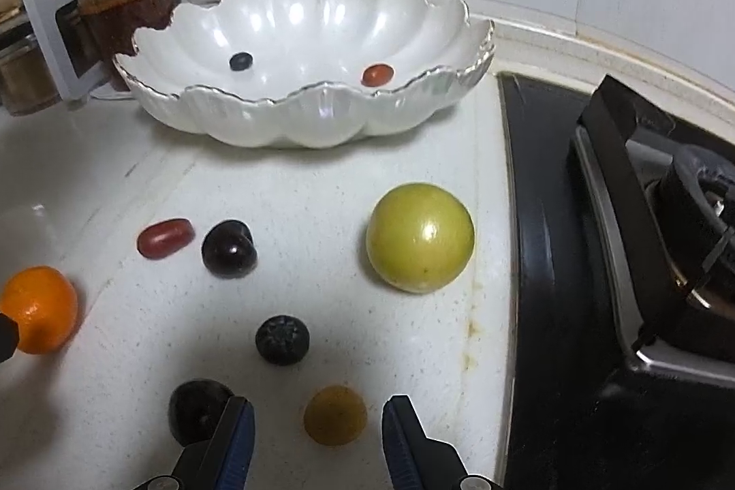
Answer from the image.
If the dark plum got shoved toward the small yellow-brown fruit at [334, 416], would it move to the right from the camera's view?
yes
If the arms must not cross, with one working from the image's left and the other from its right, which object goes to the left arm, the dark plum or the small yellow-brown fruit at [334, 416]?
the dark plum
